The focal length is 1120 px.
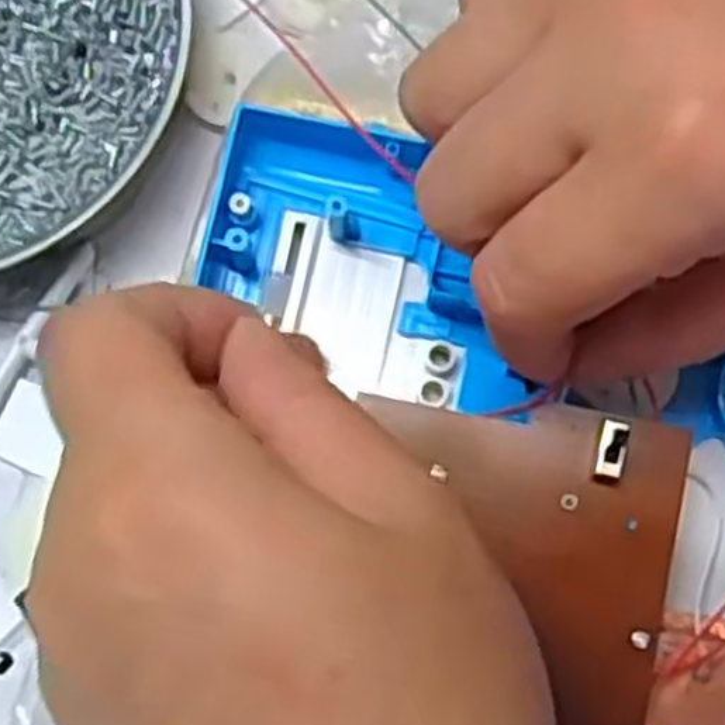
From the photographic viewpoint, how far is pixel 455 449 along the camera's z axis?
241 millimetres

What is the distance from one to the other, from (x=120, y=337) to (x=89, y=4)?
144 millimetres

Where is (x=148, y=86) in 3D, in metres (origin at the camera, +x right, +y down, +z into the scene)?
(-0.056, -0.072, 0.297)

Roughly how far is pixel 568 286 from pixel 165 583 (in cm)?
8.2

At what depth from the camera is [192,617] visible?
0.510 feet

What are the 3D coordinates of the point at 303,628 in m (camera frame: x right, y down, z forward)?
(-0.008, 0.037, 0.154)

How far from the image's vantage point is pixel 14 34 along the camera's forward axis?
11.85 inches

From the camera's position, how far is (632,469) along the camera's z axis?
0.237 metres

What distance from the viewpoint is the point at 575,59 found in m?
0.184

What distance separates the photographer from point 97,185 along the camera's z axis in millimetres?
296

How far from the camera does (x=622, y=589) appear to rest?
0.770 feet

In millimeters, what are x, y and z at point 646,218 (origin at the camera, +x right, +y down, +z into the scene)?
(44, -22, 174)

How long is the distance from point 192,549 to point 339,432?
43 millimetres

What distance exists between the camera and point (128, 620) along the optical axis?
0.523 feet

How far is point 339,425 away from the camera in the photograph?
0.194 metres
